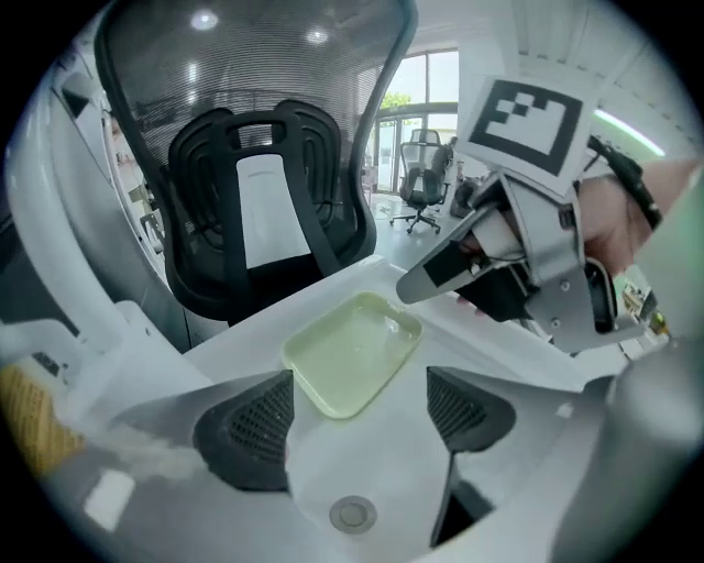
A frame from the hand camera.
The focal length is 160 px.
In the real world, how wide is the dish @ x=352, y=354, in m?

0.083m

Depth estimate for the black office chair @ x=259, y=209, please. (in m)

0.197m

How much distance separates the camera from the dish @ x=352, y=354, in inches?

5.4in

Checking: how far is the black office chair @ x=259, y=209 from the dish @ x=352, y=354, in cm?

21.9cm

